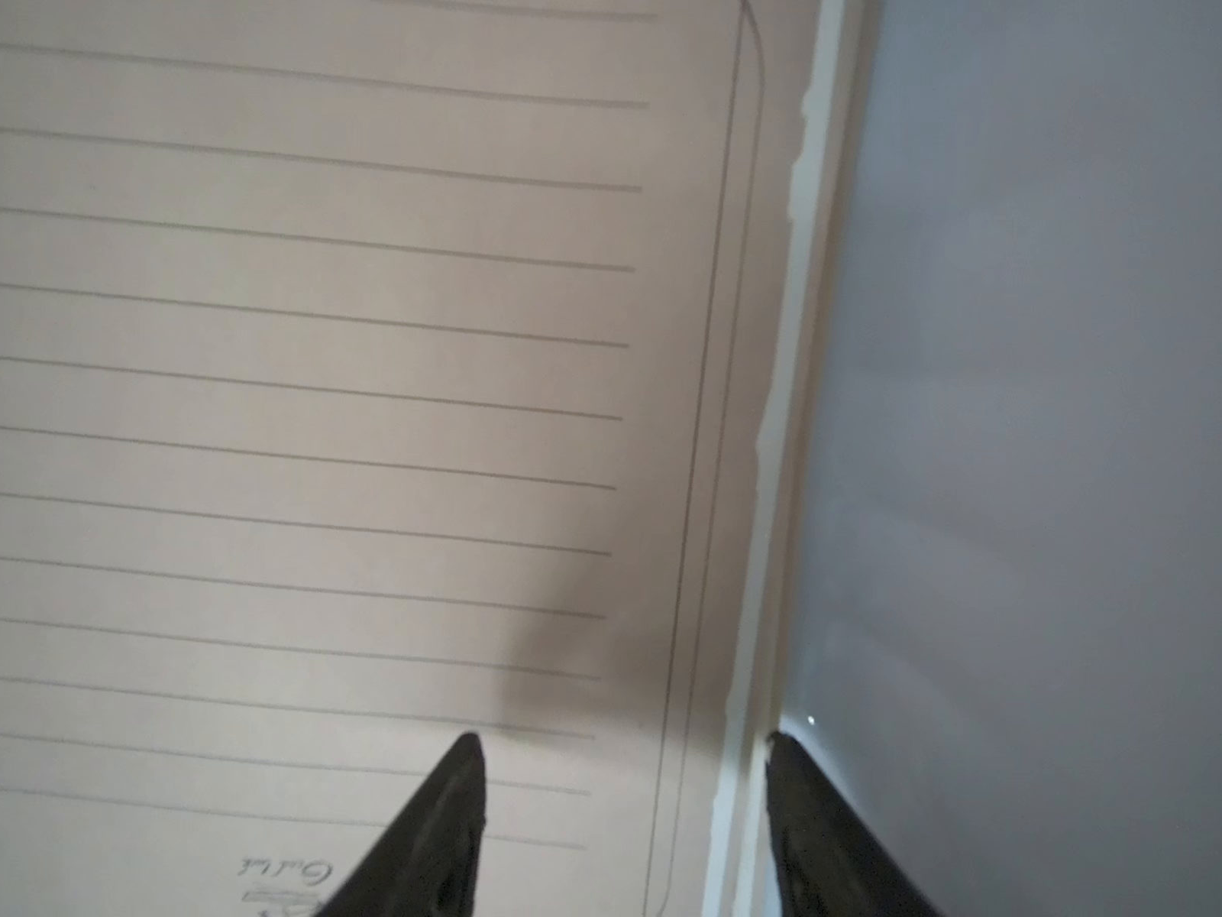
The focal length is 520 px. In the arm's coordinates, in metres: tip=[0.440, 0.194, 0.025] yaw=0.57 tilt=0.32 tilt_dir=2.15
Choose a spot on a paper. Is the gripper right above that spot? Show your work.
Paper: at (331, 313)
Where the gripper would land: (626, 734)
Error right in the image ≈ -0.052 m
Error up in the image ≈ 0.073 m
Image right, in the arm's axes = (cos(yaw), sin(yaw)) = (cos(0.57), sin(0.57)) = (0.842, 0.540)
Image up, in the arm's axes = (-sin(yaw), cos(yaw)) = (-0.540, 0.842)
Move = error right × image right + error up × image up = -0.052 × (0.842, 0.540) + 0.073 × (-0.540, 0.842) = (-0.083, 0.033) m
Target = tip + move = (0.440, 0.194) + (-0.083, 0.033) = (0.357, 0.227) m
Length of the move = √((-0.083)² + 0.033²) = 0.089 m
Lined up (within 0.02 m)? 0.089 ≥ 0.02, so no
